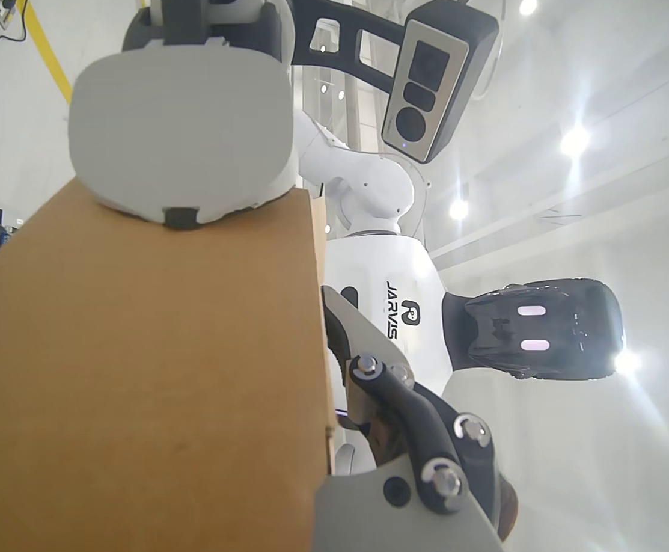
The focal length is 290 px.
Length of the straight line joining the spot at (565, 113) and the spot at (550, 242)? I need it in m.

Roughly 1.66 m.

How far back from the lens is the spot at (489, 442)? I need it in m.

0.07 m, roughly.

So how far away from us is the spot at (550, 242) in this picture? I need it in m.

I'd say 3.92 m.

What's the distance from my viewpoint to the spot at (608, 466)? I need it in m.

Its depth is about 3.27 m.

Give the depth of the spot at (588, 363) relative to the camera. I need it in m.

Roughly 0.38 m.

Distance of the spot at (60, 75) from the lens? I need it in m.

That's 1.37 m.

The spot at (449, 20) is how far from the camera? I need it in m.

It's roughly 0.12 m from the lens.

